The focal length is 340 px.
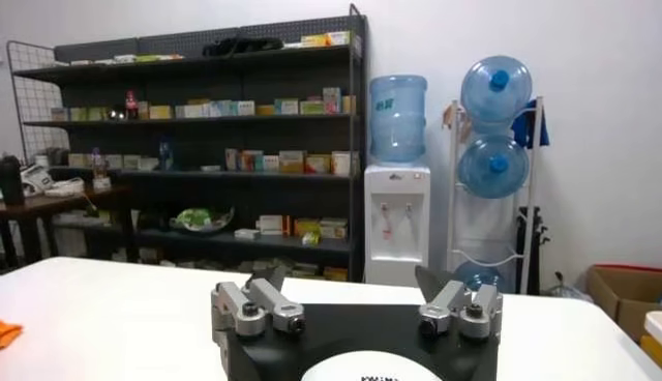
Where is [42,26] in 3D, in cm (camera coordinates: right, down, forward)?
(-204.0, -115.5, 235.4)

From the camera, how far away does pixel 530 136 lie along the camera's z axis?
1435 millimetres

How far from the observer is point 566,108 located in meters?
1.659

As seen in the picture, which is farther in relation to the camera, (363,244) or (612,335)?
(363,244)

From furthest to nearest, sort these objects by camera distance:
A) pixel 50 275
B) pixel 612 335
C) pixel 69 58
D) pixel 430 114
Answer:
pixel 69 58 > pixel 430 114 > pixel 50 275 > pixel 612 335

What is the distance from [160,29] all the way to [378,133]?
5.225 feet

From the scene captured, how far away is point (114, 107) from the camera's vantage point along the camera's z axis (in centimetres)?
211.0

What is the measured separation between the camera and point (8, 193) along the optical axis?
59.54 inches

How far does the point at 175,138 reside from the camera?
221.8 cm

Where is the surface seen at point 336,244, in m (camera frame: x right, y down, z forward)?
(0.010, 0.284, 1.823)

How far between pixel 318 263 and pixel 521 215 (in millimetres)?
1159

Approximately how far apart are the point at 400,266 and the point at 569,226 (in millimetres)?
942

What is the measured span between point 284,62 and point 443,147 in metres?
0.973

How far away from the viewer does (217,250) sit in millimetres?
2226

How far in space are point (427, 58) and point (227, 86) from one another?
46.28 inches

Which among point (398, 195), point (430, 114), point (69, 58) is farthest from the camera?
point (69, 58)

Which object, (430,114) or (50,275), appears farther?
(430,114)

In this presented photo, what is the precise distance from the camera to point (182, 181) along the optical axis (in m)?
2.246

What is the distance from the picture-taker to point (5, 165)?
1489mm

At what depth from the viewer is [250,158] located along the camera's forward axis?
79.98 inches

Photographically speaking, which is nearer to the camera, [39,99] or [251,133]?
[251,133]

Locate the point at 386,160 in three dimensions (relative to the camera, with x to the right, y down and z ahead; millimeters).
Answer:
(249, -149, 1637)

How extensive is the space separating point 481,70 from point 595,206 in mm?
982
